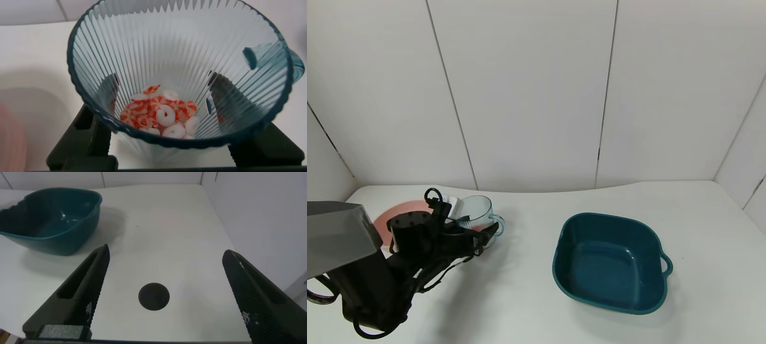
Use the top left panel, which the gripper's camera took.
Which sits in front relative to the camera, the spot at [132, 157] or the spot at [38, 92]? Pretty sure it's the spot at [132, 157].
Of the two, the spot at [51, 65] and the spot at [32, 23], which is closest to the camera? The spot at [51, 65] is nearer.
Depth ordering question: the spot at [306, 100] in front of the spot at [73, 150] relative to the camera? No
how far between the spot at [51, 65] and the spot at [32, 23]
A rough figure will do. My estimate is 12 cm.
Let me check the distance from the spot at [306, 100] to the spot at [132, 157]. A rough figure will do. Around 21 cm.
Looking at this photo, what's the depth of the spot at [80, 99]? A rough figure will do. 17 cm, roughly.
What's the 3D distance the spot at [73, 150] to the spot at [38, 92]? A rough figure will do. Somewhere around 15 cm.
